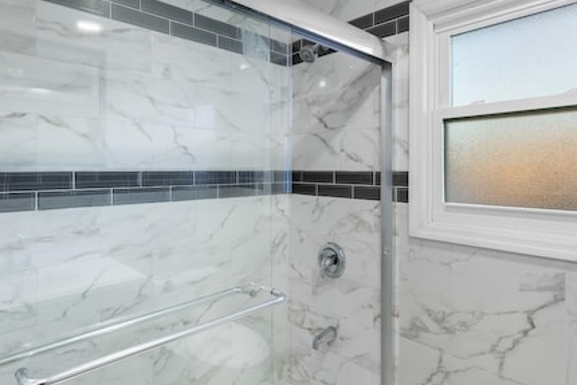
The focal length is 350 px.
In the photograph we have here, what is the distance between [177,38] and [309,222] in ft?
3.22

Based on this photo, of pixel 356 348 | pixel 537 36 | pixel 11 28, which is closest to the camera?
pixel 11 28

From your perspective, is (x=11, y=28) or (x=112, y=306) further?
(x=112, y=306)

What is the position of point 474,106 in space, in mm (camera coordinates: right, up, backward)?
(648, 300, -1210)

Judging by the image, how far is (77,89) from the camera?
1.11m

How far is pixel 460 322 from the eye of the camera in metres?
1.24

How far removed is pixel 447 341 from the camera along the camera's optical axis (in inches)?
50.6

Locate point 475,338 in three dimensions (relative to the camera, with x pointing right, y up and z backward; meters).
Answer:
(0.64, -0.50, -1.21)

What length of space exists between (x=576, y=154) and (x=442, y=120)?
418mm

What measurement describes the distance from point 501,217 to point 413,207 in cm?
29

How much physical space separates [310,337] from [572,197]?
125 cm

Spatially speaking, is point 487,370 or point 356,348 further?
point 356,348

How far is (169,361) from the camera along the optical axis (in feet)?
4.27

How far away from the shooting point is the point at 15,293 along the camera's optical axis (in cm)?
104

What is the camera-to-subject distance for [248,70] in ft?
4.24

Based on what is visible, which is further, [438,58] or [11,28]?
[438,58]

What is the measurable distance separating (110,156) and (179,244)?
0.38 m

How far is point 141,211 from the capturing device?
127 centimetres

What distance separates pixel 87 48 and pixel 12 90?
241 millimetres

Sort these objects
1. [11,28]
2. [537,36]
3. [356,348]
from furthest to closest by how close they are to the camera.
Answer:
1. [356,348]
2. [537,36]
3. [11,28]

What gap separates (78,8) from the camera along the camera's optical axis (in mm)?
1043

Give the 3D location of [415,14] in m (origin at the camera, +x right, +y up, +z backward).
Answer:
(0.48, 0.68, -1.31)

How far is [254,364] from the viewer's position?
143 cm
